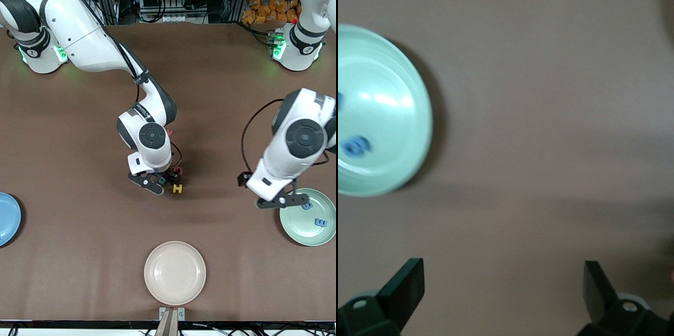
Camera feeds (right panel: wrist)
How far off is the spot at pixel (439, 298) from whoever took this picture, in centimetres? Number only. 40.0
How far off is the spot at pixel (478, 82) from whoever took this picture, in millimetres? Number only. 334
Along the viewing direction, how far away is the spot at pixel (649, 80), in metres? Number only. 0.309
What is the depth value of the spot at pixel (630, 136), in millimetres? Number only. 324
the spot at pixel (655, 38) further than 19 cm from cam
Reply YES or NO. YES
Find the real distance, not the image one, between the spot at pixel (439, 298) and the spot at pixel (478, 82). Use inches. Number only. 12.2
